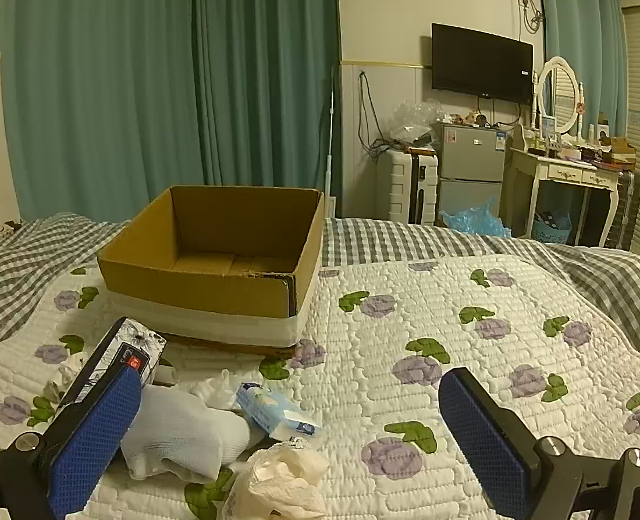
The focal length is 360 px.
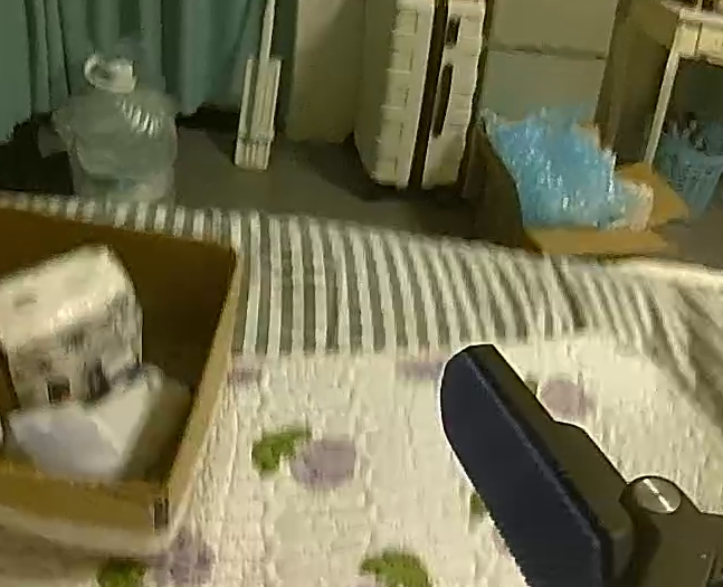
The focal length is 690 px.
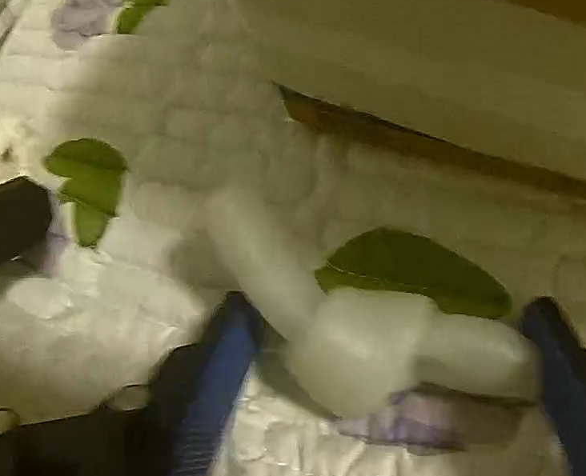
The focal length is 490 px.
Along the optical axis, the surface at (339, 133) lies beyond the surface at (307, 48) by 0.039 m.
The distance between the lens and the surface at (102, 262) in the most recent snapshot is 0.141 m.
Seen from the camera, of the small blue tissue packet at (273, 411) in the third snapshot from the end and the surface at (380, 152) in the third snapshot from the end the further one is the surface at (380, 152) in the third snapshot from the end.
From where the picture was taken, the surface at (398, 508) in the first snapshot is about 0.213 m away.
